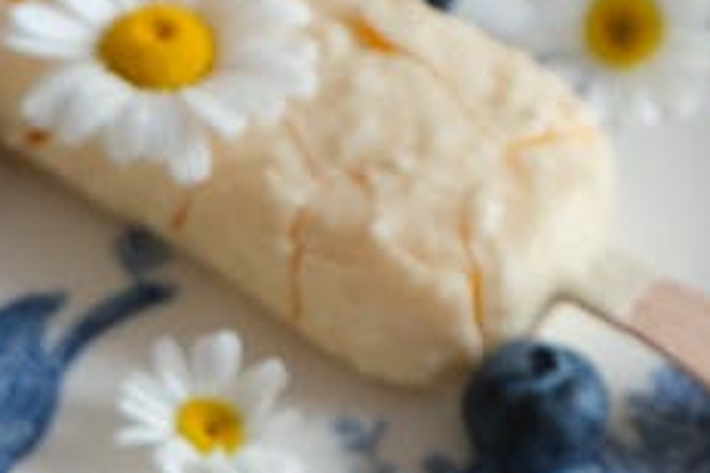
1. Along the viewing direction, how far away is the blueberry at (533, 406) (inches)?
about 21.0in
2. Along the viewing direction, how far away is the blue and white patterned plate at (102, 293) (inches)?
about 22.2in
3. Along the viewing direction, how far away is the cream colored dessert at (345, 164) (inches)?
about 21.8in
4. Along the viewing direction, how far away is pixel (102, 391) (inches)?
about 21.8in
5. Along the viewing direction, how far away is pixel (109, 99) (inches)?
about 21.6in
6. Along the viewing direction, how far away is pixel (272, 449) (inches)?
about 21.4in
